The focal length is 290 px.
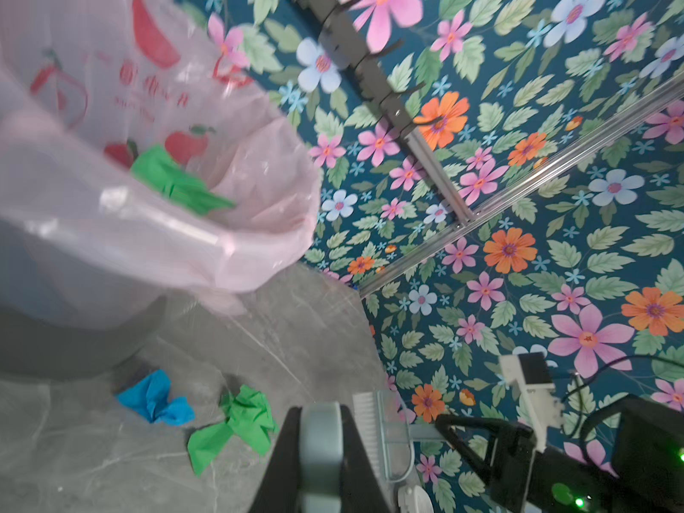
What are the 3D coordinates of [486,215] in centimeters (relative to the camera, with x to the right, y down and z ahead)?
(39.9, -10.6, 83.5)

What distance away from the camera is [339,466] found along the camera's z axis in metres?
0.066

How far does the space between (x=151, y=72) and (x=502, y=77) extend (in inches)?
22.79

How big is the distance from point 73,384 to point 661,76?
1142 mm

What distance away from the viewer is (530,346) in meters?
0.706

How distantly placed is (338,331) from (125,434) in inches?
19.63

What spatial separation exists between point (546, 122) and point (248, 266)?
0.766m

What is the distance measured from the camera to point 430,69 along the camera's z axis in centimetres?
50.9

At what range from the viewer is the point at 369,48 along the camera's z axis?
0.457 m

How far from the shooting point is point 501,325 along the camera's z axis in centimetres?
75.4

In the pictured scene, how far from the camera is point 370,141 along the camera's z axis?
0.590 m

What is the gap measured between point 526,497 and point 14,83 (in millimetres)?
453

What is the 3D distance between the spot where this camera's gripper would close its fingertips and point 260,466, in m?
0.396

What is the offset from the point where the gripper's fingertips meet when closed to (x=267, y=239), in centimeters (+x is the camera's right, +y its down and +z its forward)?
(-4.3, -6.3, 9.7)

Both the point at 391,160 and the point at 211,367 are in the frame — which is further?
the point at 391,160

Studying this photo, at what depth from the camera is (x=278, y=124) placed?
12.18 inches

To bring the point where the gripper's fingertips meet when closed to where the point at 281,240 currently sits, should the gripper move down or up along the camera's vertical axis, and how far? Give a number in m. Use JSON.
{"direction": "up", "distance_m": 0.063}

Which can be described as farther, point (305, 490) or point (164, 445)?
point (164, 445)

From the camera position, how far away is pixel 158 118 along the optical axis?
29.7 cm

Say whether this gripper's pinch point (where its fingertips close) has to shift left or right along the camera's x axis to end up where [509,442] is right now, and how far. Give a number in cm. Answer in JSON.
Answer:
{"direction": "right", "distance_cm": 18.3}

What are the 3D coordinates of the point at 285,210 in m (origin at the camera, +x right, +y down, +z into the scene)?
(-0.054, -0.040, 0.262)

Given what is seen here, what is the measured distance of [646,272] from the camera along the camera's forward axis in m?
0.633

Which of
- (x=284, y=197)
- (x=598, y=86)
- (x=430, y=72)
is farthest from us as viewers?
(x=598, y=86)

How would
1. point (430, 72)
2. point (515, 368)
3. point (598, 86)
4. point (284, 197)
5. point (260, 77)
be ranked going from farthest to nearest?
point (598, 86)
point (430, 72)
point (260, 77)
point (515, 368)
point (284, 197)

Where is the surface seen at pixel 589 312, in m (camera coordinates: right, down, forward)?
(0.536, 0.115, 0.665)

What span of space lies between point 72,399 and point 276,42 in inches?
19.23
